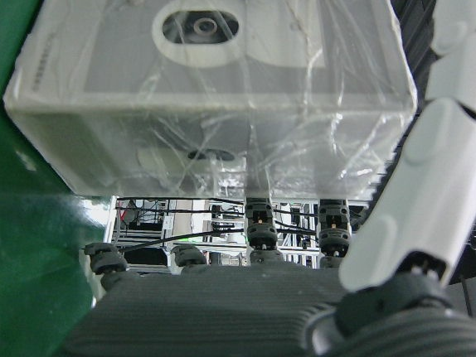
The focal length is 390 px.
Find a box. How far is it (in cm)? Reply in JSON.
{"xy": [179, 81], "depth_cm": 13.0}
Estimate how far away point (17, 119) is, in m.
0.127
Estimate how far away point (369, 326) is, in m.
0.087
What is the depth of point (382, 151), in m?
0.148
